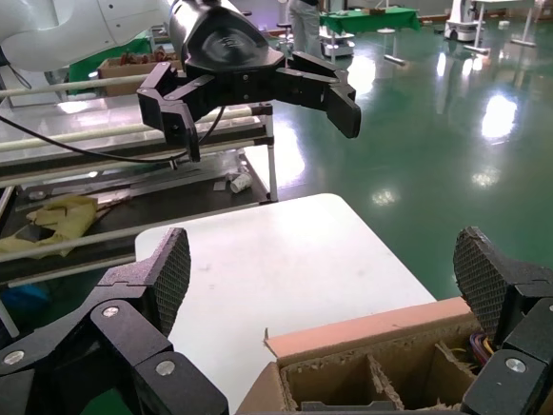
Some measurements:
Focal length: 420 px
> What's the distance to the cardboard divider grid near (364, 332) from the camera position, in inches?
17.6 inches
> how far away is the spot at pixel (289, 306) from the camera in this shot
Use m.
0.834 meters
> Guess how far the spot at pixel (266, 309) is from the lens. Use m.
0.828 meters
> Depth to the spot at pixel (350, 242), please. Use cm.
100.5 centimeters
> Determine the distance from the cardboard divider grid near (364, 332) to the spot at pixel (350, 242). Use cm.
56.6 centimeters
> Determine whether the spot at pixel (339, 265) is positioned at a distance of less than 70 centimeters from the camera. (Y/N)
N
